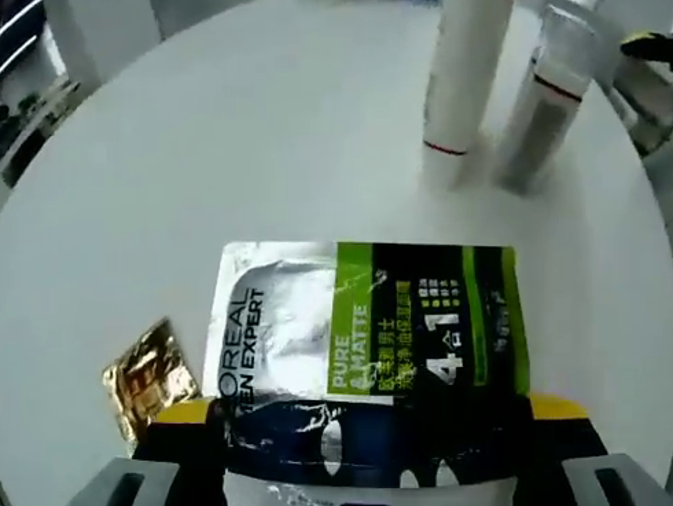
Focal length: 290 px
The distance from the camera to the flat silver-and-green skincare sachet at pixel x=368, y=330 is 12.4cm.
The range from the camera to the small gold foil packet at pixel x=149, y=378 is 12.2cm.
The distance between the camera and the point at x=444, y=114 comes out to 12.3cm.
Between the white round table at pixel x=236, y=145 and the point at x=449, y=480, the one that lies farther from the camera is the white round table at pixel x=236, y=145.
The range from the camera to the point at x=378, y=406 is 10.8cm.
